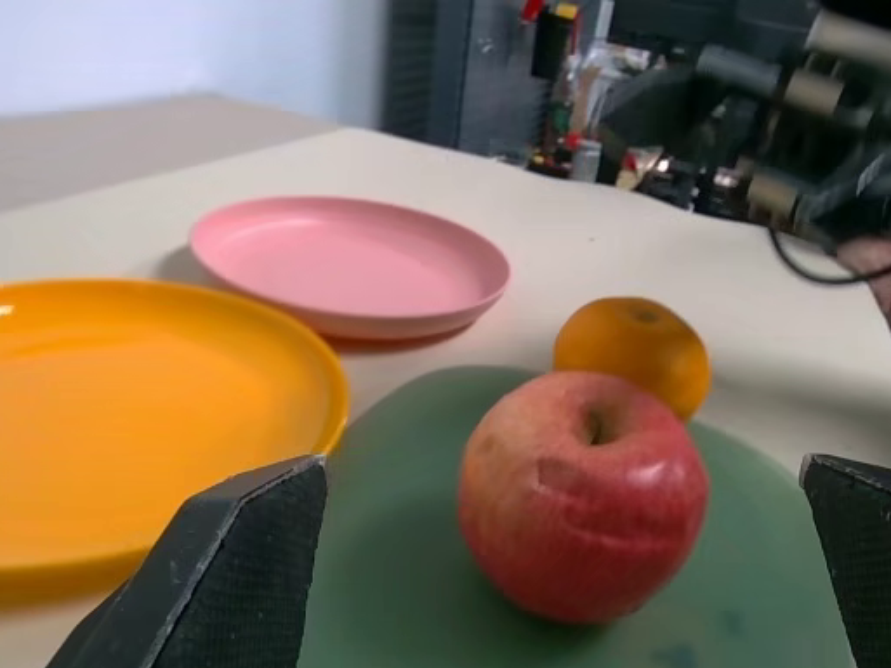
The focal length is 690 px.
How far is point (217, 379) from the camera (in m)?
0.31
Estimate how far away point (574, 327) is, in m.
0.32
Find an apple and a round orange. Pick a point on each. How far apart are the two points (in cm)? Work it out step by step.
Apple: pixel (582, 490), depth ≈ 18.7 cm
Round orange: pixel (633, 339), depth ≈ 30.5 cm
Offset across the image ≈ 6.6 cm
Depth offset = 30.5 - 18.7 = 11.8 cm
Total distance = √(offset across the image² + depth offset²) = √(6.6² + 11.8²) = 13.5 cm
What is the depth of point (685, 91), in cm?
24.9
